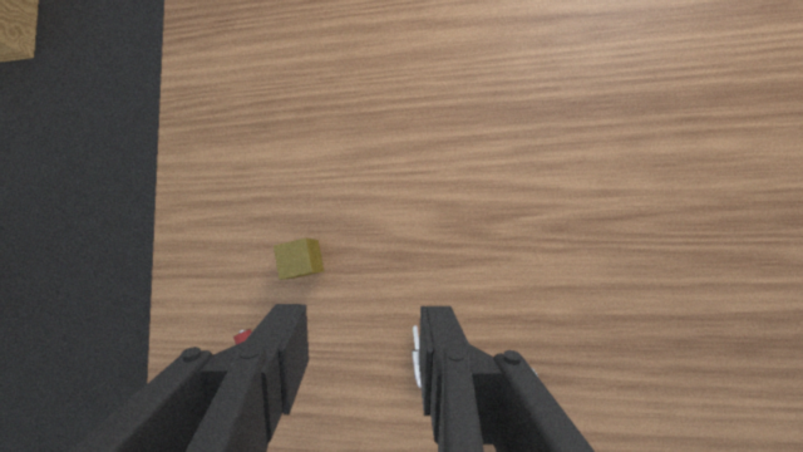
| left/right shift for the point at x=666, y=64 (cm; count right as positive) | 21.6 |
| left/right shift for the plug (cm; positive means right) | 2.6 |
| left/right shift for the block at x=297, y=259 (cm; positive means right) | -6.3 |
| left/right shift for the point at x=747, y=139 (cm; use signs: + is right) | 26.4 |
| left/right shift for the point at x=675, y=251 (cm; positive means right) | 21.3 |
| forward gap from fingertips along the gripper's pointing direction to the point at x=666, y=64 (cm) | 18.3 |
